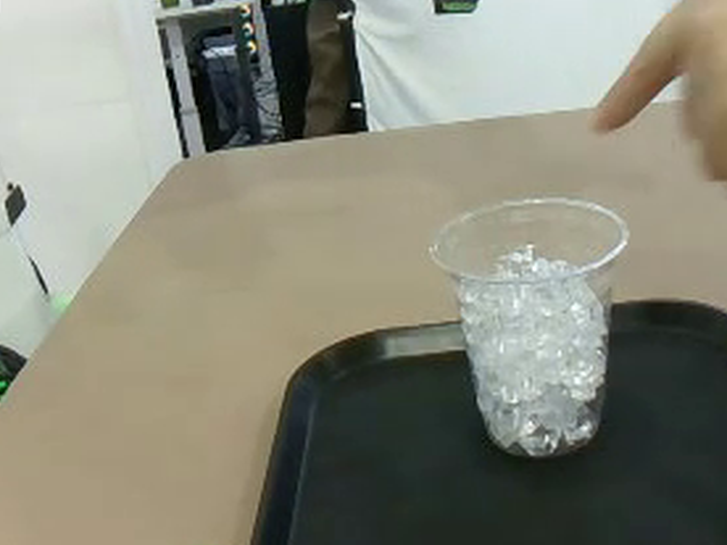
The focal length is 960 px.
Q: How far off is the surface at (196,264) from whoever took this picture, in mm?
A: 724 mm
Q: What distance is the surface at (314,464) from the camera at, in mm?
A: 462 mm
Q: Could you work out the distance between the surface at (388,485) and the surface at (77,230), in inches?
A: 68.8 in
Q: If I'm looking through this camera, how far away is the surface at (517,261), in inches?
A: 17.0 in
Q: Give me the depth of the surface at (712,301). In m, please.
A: 0.542 m
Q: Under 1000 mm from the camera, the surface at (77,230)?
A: no
